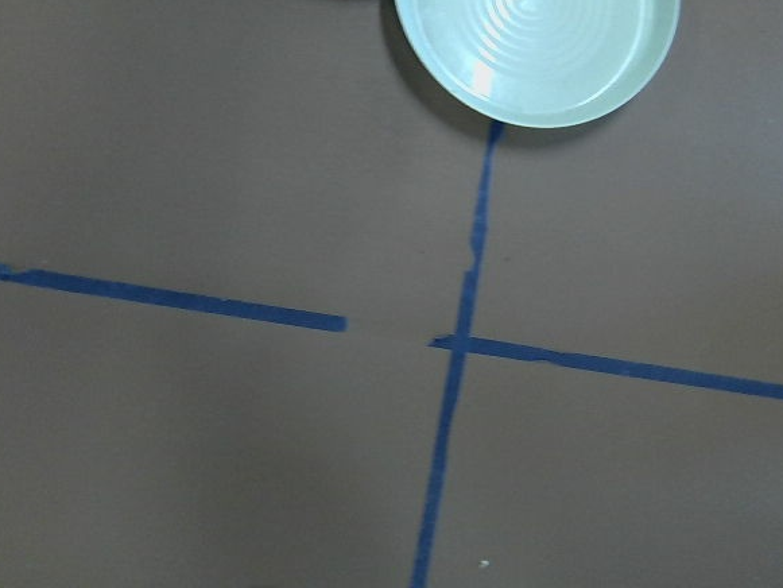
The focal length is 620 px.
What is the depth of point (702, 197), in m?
0.419
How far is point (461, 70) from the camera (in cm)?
39.3
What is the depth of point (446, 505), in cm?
38.3
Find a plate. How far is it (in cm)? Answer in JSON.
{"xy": [543, 34], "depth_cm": 40.6}
